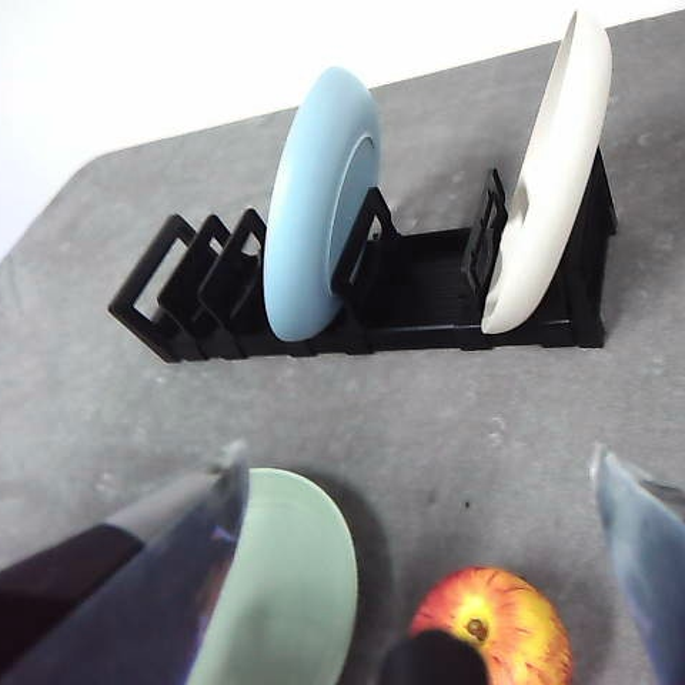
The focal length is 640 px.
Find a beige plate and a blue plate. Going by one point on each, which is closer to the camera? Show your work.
Beige plate: pixel (557, 173), depth ≈ 31.0 cm
Blue plate: pixel (320, 199), depth ≈ 39.2 cm
Comparison: 31.0 < 39.2
Closer to the camera: beige plate
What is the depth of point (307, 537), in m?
0.42
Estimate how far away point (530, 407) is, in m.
0.42
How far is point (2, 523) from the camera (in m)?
0.55
